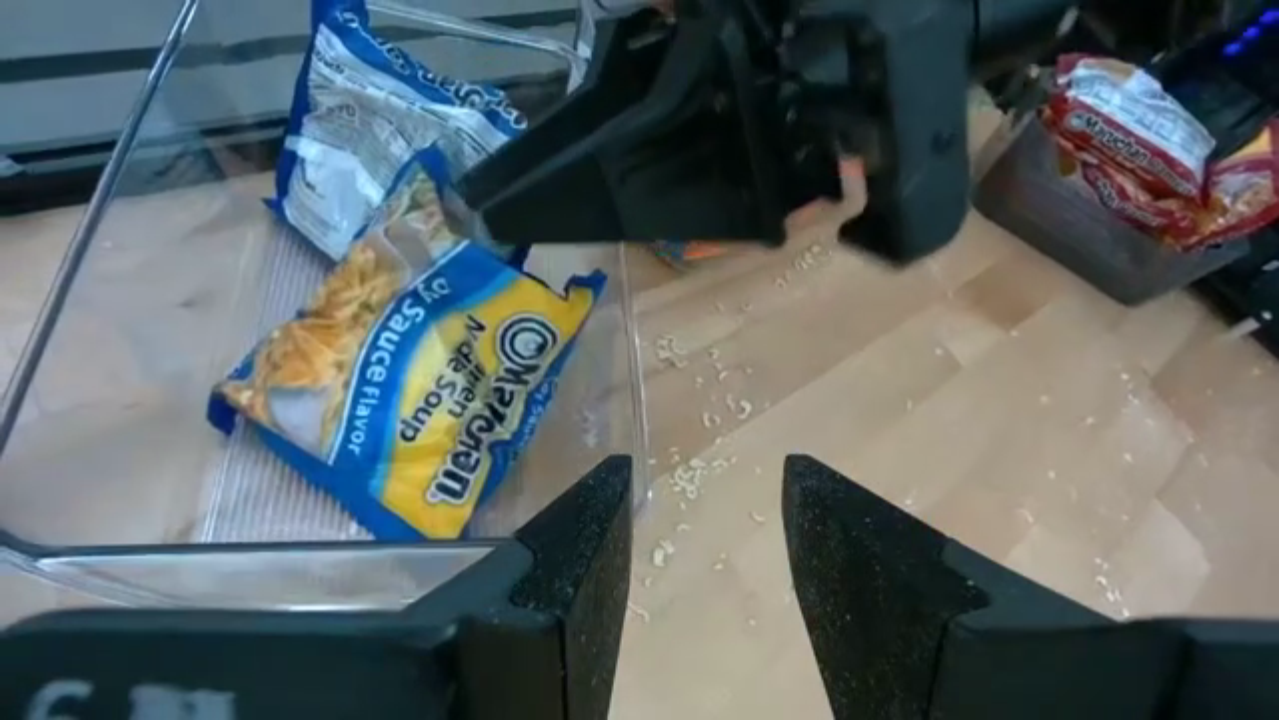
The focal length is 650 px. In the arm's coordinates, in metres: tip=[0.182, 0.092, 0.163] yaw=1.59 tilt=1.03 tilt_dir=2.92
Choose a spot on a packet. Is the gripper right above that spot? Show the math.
Packet: pixel (392, 391)
Spot straight below the gripper: (504, 674)
Error right in the picture ≈ -0.062 m
Error up in the picture ≈ 0.087 m
Picture right, in the arm's axes = (cos(yaw), sin(yaw)) = (cos(1.59), sin(1.59)) = (-0.019, 1.000)
Picture up, in the arm's axes = (-sin(yaw), cos(yaw)) = (-1.000, -0.019)
Move = error right × picture right + error up × picture up = -0.062 × (-0.019, 1.000) + 0.087 × (-1.000, -0.019) = (-0.086, -0.064) m
Target = tip + move = (0.182, 0.092) + (-0.086, -0.064) = (0.096, 0.028) m
Distance to move = √((-0.086)² + (-0.064)²) = 0.107 m
Lined up (within 0.02 m)? 0.107 ≥ 0.02, so no
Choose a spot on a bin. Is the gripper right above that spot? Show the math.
Bin: pixel (156, 517)
Spot straight below the gripper: (504, 674)
Error right in the picture ≈ -0.131 m
Error up in the picture ≈ 0.043 m
Picture right, in the arm's axes = (cos(yaw), sin(yaw)) = (cos(1.59), sin(1.59)) = (-0.019, 1.000)
Picture up, in the arm's axes = (-sin(yaw), cos(yaw)) = (-1.000, -0.019)
Move = error right × picture right + error up × picture up = -0.131 × (-0.019, 1.000) + 0.043 × (-1.000, -0.019) = (-0.041, -0.132) m
Target = tip + move = (0.182, 0.092) + (-0.041, -0.132) = (0.141, -0.040) m
Distance to move = √((-0.041)² + (-0.132)²) = 0.138 m
Lined up (within 0.02 m)? 0.138 ≥ 0.02, so no
